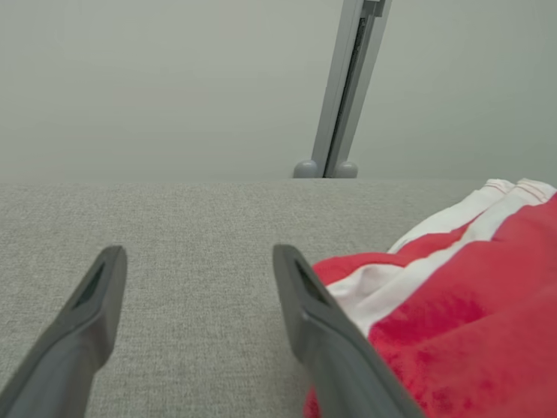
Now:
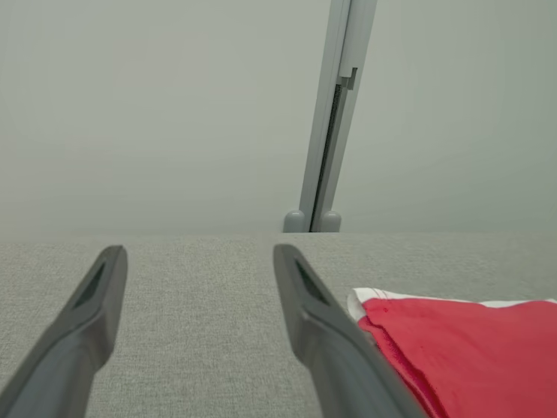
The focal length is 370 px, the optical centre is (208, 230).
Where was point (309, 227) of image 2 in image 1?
[323, 174]
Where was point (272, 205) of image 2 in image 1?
[283, 151]
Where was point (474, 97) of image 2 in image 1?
[518, 30]
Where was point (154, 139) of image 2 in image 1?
[149, 74]
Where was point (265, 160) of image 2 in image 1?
[276, 101]
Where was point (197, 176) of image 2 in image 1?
[198, 119]
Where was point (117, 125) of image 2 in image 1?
[107, 57]
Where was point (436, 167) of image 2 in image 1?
[467, 113]
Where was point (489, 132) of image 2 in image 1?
[530, 73]
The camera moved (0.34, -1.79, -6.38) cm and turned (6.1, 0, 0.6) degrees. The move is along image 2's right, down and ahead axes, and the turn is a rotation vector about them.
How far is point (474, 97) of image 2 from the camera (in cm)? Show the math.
Match in image 1: (518, 30)
Lens distortion: too large to triangulate
Depth by eye ≈ 63.1 cm
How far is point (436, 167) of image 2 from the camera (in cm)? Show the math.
Match in image 1: (467, 113)
Lens distortion: too large to triangulate
Depth by eye ≈ 69.6 cm
